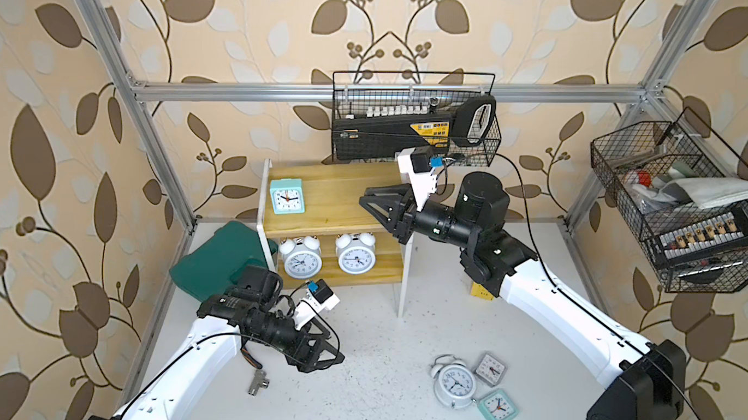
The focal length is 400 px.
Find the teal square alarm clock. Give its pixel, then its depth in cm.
(288, 195), 75.8 cm
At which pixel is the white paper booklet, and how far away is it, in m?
(702, 193), 0.650 m
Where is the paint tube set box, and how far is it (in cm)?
(731, 231), 66.0 cm
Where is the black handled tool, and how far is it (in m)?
(466, 113), 0.856 m
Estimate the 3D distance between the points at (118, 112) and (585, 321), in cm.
102.9
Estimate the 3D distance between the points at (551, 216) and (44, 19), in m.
1.32
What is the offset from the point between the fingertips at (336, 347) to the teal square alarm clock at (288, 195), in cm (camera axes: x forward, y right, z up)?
-1.3, -9.0, 29.1
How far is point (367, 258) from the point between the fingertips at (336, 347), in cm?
20.9
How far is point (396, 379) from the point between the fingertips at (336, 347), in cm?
21.8
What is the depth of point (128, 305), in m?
0.96
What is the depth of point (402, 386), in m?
0.91
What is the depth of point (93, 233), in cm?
84.3
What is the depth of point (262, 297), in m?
0.66
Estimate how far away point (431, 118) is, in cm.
84.1
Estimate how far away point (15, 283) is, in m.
0.64
